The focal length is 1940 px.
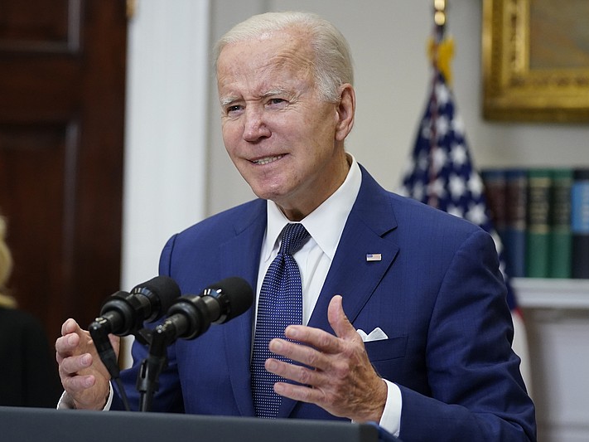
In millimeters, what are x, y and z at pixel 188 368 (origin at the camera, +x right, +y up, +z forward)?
(-230, -319, 4195)

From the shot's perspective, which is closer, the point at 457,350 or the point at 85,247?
the point at 457,350

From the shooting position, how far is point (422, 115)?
7.59 meters

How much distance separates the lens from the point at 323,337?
2994 mm

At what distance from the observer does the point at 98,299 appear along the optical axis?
8.14 meters

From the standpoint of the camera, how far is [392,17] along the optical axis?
7.95 meters

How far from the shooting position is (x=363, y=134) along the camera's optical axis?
7907 mm

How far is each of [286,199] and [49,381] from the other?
116 inches

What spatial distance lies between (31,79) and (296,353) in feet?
17.9

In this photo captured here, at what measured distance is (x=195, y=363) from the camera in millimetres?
4168

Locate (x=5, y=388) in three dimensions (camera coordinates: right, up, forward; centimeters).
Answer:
(-101, -58, 677)

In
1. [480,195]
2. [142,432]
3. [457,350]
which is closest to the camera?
[142,432]

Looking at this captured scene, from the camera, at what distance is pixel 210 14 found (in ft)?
25.9

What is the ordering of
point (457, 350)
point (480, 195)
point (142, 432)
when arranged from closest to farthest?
point (142, 432) → point (457, 350) → point (480, 195)

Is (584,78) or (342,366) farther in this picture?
(584,78)

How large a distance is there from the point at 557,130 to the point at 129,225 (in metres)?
1.82

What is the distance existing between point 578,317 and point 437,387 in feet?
13.1

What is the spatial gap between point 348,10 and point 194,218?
3.49ft

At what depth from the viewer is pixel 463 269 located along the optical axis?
12.8 feet

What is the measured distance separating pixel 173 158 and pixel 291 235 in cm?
380

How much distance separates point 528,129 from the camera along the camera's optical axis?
7.77m

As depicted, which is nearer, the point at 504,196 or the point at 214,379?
the point at 214,379

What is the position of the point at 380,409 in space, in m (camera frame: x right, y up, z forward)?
(0.15, -0.33, 3.35)
